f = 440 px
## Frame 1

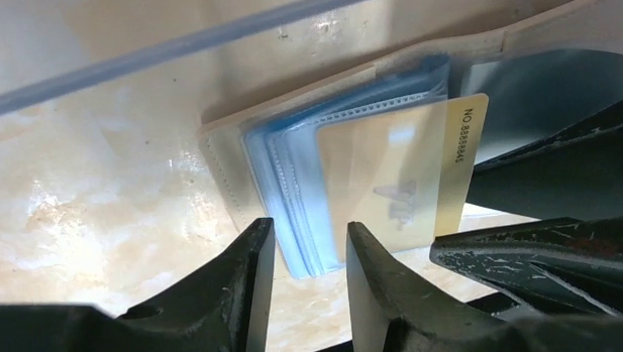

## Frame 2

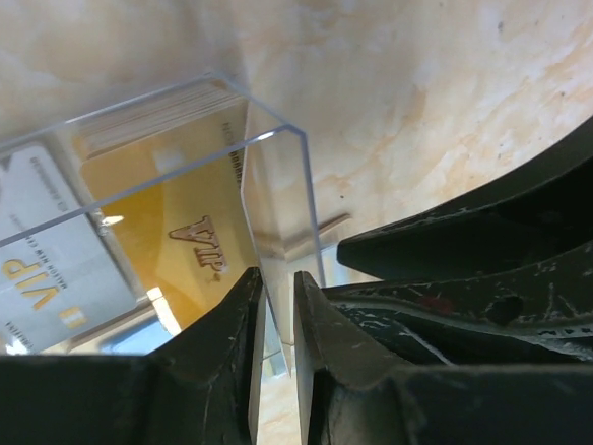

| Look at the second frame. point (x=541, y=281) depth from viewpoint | 10.0 cm |
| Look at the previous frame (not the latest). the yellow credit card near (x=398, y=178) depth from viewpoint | 15.5 cm |
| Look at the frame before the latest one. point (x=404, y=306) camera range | 7.7 cm |
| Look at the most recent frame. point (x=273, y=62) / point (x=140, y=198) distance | 7.9 cm |
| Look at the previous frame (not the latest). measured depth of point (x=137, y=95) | 11.9 cm |
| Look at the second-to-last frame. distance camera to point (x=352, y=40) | 13.0 cm |
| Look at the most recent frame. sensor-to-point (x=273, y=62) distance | 17.7 cm |
